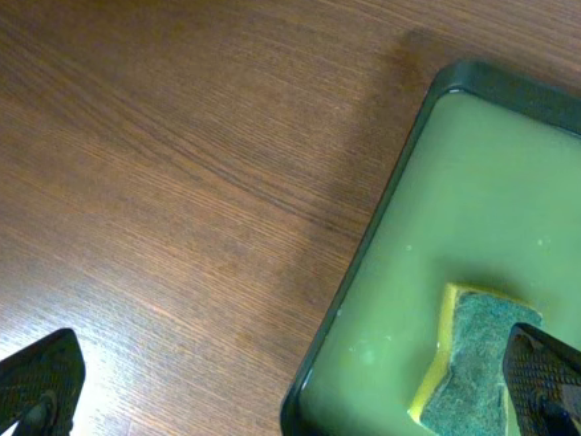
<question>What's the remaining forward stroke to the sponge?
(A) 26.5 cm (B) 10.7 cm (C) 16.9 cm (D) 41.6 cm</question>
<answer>B</answer>
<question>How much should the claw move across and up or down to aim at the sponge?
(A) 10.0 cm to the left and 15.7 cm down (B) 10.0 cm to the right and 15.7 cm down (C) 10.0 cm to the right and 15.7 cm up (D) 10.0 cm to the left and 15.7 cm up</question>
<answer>B</answer>
